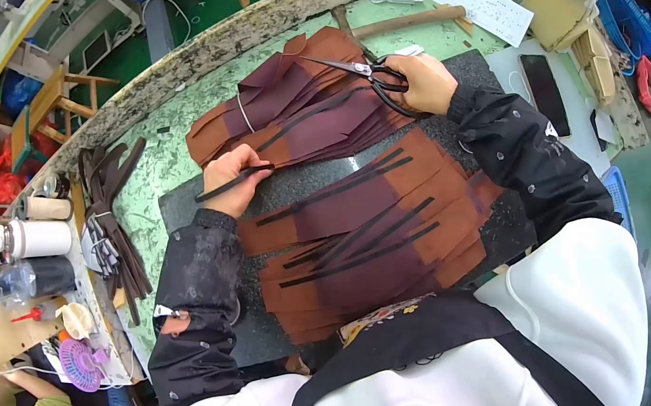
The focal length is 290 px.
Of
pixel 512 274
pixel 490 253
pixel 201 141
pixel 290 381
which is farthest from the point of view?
pixel 201 141

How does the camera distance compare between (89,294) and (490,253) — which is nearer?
(490,253)

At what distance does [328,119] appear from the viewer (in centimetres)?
40.7

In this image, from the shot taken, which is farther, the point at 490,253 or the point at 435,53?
the point at 435,53

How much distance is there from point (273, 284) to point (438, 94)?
1.136 ft

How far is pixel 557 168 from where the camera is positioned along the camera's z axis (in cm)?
24.4

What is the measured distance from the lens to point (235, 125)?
429 millimetres

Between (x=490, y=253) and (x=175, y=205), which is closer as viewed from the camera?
(x=490, y=253)

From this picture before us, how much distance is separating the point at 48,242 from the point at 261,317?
549mm

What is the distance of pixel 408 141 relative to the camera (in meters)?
0.42

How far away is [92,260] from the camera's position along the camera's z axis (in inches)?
17.97

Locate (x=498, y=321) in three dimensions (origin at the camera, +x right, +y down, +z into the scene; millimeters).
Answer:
(163, 110, 221)

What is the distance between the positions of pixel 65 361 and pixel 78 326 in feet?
0.31

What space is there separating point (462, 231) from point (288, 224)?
25.8cm

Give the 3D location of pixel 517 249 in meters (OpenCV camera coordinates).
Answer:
(0.311, 0.076, 0.392)

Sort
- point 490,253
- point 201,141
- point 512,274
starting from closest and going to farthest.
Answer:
point 512,274 → point 490,253 → point 201,141

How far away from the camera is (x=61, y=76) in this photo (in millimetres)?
886

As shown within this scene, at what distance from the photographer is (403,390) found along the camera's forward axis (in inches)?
7.49

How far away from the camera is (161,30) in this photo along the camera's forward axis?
108.9cm

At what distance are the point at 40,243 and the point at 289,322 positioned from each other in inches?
23.77

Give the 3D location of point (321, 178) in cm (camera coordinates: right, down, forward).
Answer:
(-0.5, -3.7, 43.1)

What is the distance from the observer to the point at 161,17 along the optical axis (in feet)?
3.59

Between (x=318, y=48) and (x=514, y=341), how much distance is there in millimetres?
478
